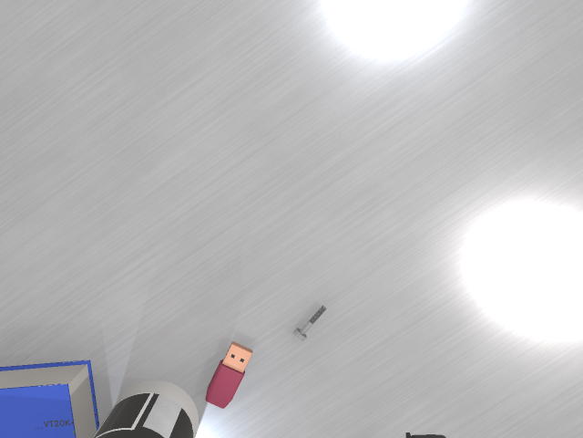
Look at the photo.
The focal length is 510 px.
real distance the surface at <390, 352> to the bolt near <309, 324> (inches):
2
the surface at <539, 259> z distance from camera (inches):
10
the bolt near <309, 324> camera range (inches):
10
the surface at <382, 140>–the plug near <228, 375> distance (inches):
6
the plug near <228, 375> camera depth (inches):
10
